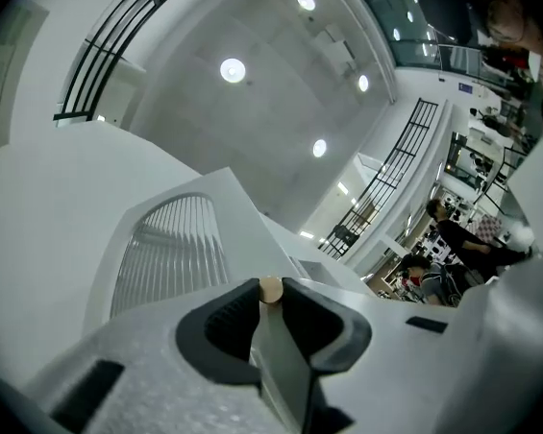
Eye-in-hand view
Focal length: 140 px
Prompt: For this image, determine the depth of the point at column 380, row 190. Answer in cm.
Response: About 427.2 centimeters

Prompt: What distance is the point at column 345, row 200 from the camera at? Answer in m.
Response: About 6.680 meters

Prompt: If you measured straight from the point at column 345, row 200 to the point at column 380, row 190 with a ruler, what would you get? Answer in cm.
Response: About 241.1 centimeters

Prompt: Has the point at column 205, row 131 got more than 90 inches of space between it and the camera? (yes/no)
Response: Yes

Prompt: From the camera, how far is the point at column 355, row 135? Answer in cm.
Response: About 539.7 centimeters

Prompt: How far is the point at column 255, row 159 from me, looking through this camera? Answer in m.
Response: About 4.838 meters

